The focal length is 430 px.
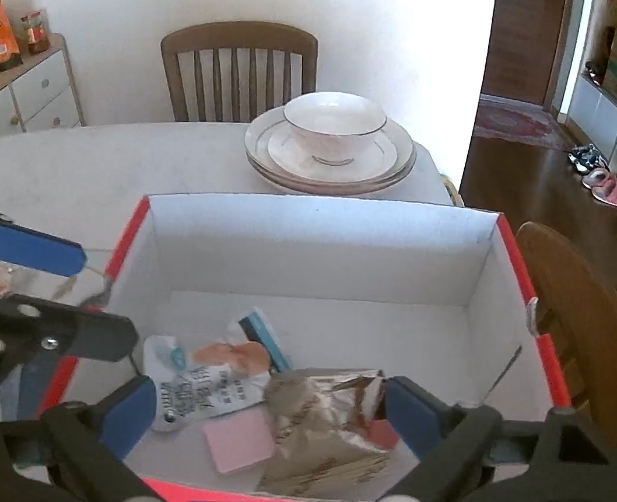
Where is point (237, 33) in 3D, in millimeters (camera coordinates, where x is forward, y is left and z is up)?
(1061, 181, 592)

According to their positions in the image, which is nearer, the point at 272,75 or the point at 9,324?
the point at 9,324

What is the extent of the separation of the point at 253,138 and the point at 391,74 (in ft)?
2.72

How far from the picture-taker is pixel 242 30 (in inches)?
41.52

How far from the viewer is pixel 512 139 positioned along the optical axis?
226.8 cm

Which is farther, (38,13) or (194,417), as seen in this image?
(38,13)

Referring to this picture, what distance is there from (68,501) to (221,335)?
30.3cm

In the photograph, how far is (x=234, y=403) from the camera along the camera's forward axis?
0.30 meters

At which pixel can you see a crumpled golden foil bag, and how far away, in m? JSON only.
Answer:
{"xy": [323, 426], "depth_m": 0.235}

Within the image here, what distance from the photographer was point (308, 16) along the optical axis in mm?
1070

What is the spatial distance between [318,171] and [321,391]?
0.950 feet

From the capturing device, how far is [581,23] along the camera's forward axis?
205.1 centimetres

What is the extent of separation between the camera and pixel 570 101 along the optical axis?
2425 mm

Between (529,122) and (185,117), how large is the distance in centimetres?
222.8

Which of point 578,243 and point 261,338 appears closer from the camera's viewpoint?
point 261,338

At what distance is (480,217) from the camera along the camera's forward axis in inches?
12.14

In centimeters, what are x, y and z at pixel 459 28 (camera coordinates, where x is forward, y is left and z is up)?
(104.9, -42.8, 62.4)

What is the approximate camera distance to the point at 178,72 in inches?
44.83

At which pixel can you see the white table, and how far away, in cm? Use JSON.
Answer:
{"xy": [49, 163], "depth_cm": 57.0}
